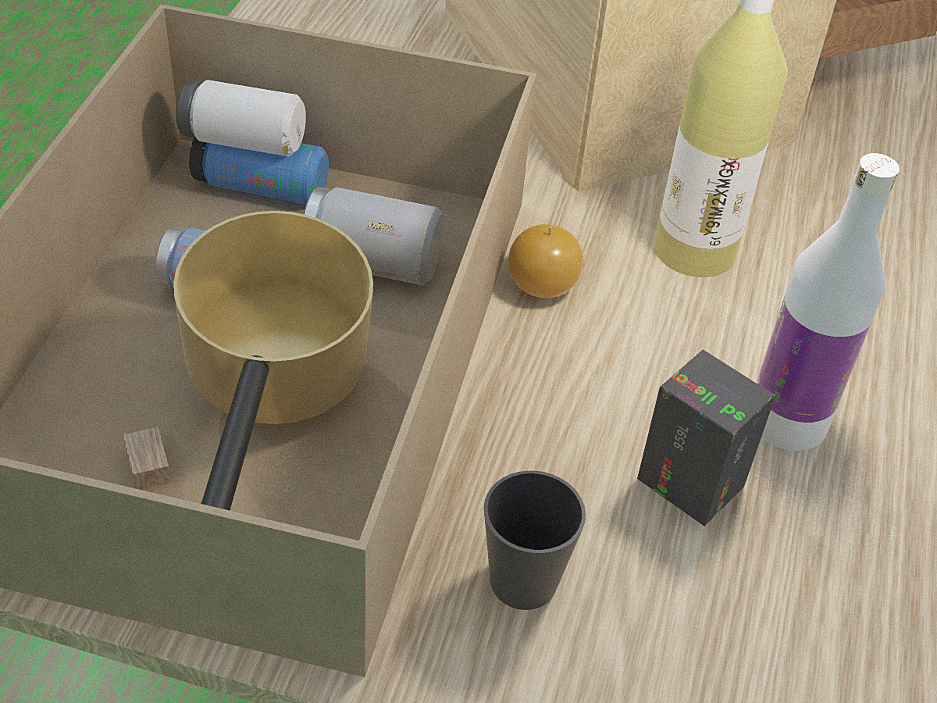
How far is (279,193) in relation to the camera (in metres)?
1.354

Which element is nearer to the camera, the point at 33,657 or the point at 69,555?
the point at 69,555

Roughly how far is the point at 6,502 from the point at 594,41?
0.725m

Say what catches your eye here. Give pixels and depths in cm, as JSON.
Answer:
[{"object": "bottle", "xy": [827, 314], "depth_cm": 106.1}, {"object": "jar", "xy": [384, 230], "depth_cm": 125.2}]

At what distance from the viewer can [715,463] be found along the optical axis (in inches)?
41.80

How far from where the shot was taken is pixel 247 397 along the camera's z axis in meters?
1.018

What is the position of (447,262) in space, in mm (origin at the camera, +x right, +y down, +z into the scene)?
(-21, -92, 1331)

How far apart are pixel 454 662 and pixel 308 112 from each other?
0.644 meters

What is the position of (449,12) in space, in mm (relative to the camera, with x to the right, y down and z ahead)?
(-25, -439, 1661)

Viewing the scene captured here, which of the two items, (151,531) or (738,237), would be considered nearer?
(151,531)

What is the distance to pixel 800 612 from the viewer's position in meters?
1.061

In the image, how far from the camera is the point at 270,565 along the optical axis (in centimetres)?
91.6

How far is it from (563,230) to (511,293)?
85 mm

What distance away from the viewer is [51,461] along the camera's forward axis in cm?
112.1

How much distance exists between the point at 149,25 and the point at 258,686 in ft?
2.261

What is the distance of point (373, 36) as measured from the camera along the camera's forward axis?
162.3 cm

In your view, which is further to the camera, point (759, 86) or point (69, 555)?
point (759, 86)

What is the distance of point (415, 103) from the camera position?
1.338 metres
